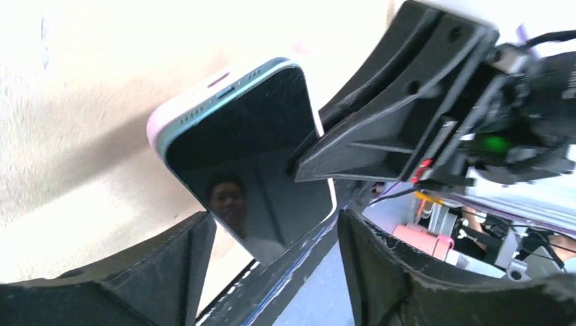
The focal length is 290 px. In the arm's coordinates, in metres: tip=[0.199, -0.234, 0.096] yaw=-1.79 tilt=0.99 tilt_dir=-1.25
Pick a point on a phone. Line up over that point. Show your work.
Phone: at (229, 130)
Spot straight below the gripper: (250, 203)
Error right in the picture ≈ -0.018 m
Error up in the picture ≈ 0.046 m
Picture right, in the arm's axes = (cos(yaw), sin(yaw)) = (cos(-1.79), sin(-1.79)) = (-0.217, -0.976)
Picture up, in the arm's axes = (-sin(yaw), cos(yaw)) = (0.976, -0.217)
Move = error right · picture right + error up · picture up = -0.018 · (-0.217, -0.976) + 0.046 · (0.976, -0.217) = (0.049, 0.008) m
Target = tip + move = (0.199, -0.234) + (0.049, 0.008) = (0.248, -0.226) m
Length of the move = √(0.049² + 0.008²) = 0.050 m
Lined up before the move (within 0.02 m)? 0.050 ≥ 0.02, so no
